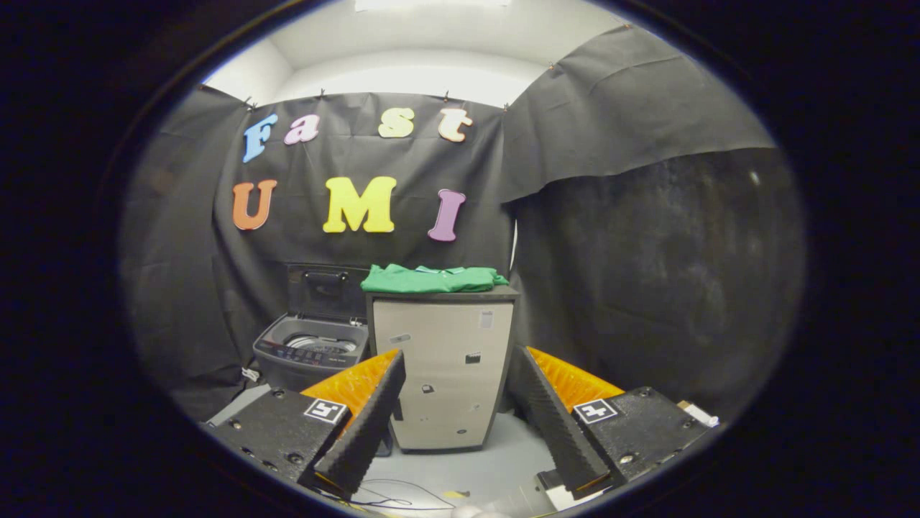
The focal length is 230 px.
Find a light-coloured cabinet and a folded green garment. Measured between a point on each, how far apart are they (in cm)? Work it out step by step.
Light-coloured cabinet: pixel (448, 375), depth ≈ 54.8 cm
Folded green garment: pixel (431, 278), depth ≈ 58.1 cm
Offset across the image ≈ 30.0 cm
Depth offset = 58.1 − 54.8 = 3.3 cm
Distance = √(offset across the image² + depth offset²) = √(30.0² + 3.3²) = 30.2 cm
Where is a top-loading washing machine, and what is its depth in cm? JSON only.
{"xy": [311, 353], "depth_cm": 52.0}
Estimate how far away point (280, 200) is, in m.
0.883
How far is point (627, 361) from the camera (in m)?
0.514
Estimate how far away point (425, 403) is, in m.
0.547
